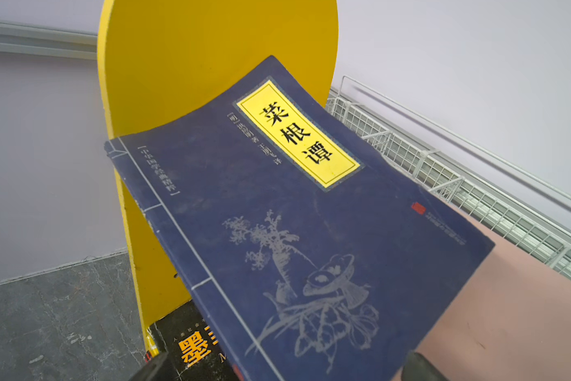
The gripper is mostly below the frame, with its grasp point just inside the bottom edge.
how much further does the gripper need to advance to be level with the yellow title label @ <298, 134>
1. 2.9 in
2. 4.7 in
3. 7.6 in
2
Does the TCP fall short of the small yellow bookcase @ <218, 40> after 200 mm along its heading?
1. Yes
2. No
2
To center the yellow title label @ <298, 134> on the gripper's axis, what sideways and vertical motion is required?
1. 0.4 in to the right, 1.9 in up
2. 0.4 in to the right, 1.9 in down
1
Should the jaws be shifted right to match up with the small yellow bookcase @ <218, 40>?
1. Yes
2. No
2
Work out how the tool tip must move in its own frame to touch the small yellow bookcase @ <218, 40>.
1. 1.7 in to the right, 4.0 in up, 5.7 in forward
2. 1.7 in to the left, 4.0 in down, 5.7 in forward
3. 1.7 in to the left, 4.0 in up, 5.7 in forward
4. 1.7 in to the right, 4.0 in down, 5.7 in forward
3
